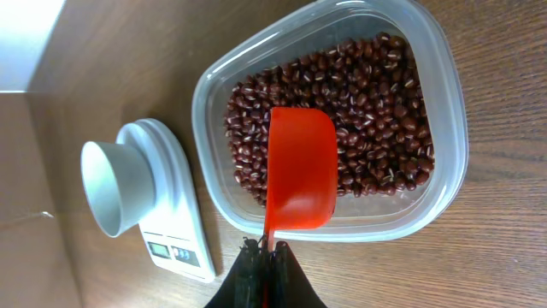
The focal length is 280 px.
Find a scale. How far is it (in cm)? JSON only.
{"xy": [172, 228], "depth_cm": 36.6}
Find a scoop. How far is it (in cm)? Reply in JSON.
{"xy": [302, 149], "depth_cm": 10.4}
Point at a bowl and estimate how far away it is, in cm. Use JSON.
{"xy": [377, 217], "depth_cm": 13.4}
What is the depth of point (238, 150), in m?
0.21
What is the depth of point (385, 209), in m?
0.16
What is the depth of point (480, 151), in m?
0.16
